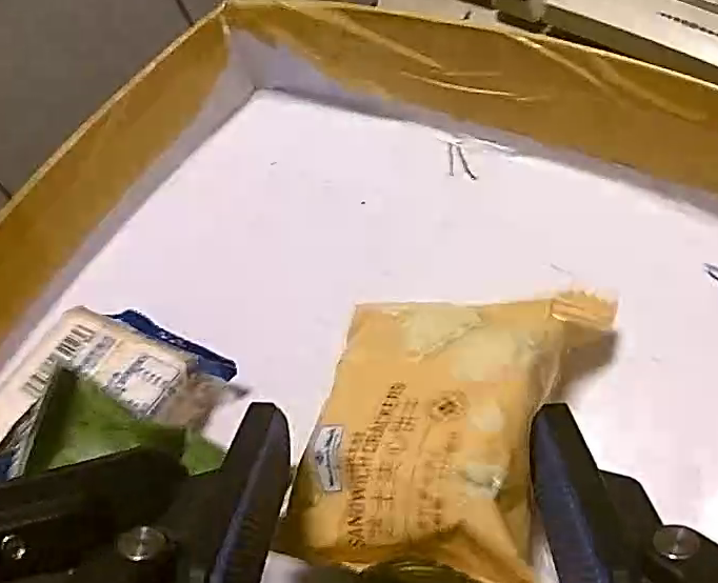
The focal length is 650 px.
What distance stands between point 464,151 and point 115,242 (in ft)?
0.43

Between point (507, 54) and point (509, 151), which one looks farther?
point (509, 151)

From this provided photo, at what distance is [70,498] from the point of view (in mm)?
100

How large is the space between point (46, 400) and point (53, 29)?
32.32 inches

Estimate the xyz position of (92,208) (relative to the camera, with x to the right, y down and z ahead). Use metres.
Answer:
(-0.098, -0.029, 0.221)

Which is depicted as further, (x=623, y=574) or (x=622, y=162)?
(x=622, y=162)

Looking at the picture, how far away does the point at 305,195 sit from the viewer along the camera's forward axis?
211 mm

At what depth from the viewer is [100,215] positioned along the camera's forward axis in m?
0.23

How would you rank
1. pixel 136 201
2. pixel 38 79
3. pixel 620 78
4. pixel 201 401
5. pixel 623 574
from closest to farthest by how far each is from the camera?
pixel 623 574
pixel 620 78
pixel 201 401
pixel 136 201
pixel 38 79

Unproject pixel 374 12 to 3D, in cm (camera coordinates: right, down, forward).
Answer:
(0.4, -8.7, 18.9)

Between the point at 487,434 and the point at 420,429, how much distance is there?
0.01 m

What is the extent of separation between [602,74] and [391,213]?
75 millimetres

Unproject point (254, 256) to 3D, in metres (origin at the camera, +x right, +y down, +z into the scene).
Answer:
(-0.033, -0.011, 0.204)

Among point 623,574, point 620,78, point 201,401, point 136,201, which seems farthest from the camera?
point 136,201

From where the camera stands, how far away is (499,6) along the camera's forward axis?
208mm

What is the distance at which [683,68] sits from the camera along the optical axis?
164 mm

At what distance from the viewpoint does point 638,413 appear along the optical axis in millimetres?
136

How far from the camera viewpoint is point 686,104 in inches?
5.47

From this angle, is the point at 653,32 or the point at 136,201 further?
the point at 136,201

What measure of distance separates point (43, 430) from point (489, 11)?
196 millimetres

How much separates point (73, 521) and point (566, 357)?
4.49 inches

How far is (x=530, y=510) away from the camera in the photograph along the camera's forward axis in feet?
0.40

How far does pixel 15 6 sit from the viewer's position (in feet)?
2.34
